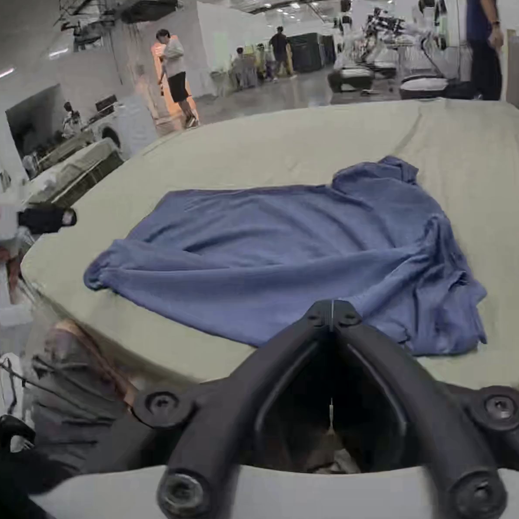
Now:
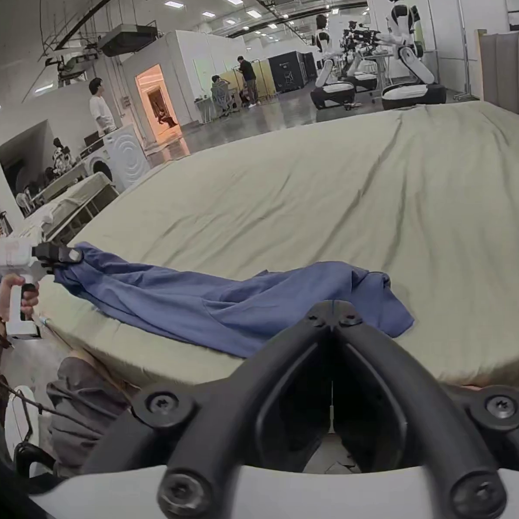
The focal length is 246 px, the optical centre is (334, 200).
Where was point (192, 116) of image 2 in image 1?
[206, 88]
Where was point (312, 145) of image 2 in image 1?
[327, 127]
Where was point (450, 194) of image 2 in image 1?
[469, 195]
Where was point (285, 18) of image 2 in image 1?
out of view
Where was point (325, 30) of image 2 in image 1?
[348, 14]
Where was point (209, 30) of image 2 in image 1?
[230, 4]
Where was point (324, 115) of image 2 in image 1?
[339, 98]
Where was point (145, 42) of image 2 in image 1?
[164, 12]
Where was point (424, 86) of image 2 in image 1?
[444, 80]
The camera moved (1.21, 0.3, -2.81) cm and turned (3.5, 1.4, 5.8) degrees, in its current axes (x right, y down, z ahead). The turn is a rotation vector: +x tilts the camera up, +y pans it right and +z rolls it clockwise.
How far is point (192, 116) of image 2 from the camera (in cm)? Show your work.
In image 1: (206, 88)
Lens distortion: too large to triangulate
Depth by eye: about 620.1 cm
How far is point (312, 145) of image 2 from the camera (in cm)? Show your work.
In image 1: (327, 127)
Lens distortion: small
With the camera's turn undone = (327, 127) rotated by (-3.5, -1.4, -5.8) degrees = (315, 144)
Disparity in x = 315 - 312 = 3 px, too small to triangulate
Depth by eye: about 87.1 cm
